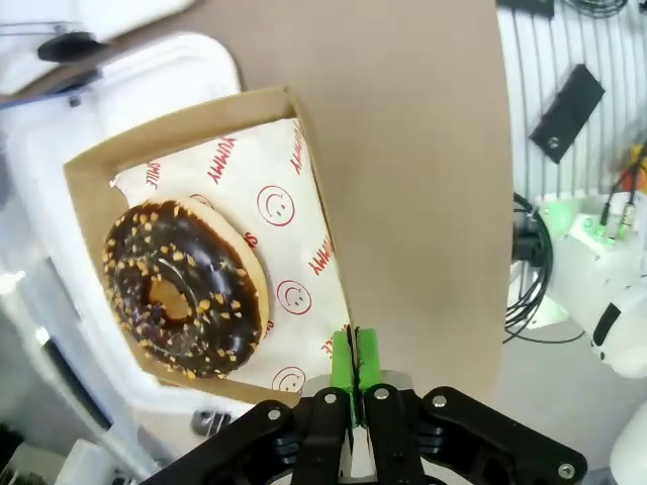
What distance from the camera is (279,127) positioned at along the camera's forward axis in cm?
14.4

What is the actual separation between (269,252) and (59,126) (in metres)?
0.33

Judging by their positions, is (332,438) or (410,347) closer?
(332,438)

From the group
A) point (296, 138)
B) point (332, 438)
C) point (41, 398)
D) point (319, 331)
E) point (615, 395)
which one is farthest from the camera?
point (41, 398)

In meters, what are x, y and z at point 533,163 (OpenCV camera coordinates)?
(0.303, -0.121, 0.457)

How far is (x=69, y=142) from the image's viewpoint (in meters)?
0.32

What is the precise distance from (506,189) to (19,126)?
540 millimetres

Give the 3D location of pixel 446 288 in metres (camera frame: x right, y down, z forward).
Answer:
(0.138, 0.045, 0.390)

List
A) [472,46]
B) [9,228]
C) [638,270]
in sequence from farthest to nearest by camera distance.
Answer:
[638,270], [9,228], [472,46]

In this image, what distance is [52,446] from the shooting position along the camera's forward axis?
94.41 inches

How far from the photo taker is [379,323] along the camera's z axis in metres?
0.41

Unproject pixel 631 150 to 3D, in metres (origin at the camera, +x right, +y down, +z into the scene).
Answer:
(0.506, -0.159, 0.430)

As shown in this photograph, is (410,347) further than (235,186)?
Yes

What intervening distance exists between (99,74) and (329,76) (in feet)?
0.70

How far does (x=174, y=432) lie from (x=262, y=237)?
561 millimetres

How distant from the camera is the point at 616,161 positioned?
44.1cm

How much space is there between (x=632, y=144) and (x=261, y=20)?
581 millimetres

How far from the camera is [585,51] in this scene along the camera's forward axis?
37.5 cm

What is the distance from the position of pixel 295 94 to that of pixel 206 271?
219 mm

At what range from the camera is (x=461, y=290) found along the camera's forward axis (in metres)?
0.39

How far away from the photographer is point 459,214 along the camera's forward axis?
0.35 meters

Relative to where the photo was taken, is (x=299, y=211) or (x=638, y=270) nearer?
(x=299, y=211)

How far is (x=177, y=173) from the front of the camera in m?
0.16
